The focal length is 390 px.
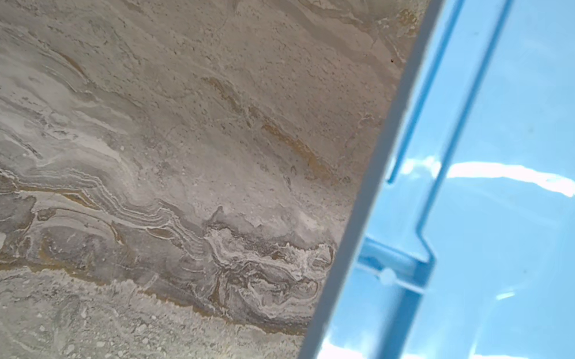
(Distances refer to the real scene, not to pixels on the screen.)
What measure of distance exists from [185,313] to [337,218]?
129mm

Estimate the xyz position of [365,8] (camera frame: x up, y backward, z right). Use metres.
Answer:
(0.146, -0.358, 0.071)

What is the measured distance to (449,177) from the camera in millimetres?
102

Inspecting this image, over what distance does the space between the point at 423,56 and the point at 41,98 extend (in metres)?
0.238

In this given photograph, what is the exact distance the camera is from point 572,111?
107 mm

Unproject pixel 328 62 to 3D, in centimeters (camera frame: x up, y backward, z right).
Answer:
(9.2, -32.9, 3.4)

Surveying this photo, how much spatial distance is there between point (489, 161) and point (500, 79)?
20mm

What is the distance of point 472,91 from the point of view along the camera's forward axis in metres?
0.101

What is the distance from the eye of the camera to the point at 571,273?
11.1 cm

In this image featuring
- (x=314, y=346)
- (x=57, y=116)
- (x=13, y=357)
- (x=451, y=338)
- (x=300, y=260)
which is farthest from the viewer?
(x=300, y=260)

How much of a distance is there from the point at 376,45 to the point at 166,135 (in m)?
0.206

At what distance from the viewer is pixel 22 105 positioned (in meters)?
0.233

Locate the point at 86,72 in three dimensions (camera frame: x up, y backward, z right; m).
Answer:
(0.064, -0.251, -0.130)

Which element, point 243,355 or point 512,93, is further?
point 243,355

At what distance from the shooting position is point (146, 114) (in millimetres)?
261

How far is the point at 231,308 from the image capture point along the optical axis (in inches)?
10.23

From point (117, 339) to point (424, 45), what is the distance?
228 mm

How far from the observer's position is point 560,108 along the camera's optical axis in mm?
106

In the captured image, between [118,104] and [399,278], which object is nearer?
[399,278]

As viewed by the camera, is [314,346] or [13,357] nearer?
[314,346]

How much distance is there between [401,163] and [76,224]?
0.683 ft

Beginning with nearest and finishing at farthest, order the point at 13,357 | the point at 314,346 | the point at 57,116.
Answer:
the point at 314,346, the point at 13,357, the point at 57,116

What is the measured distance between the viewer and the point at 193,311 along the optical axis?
9.85 inches
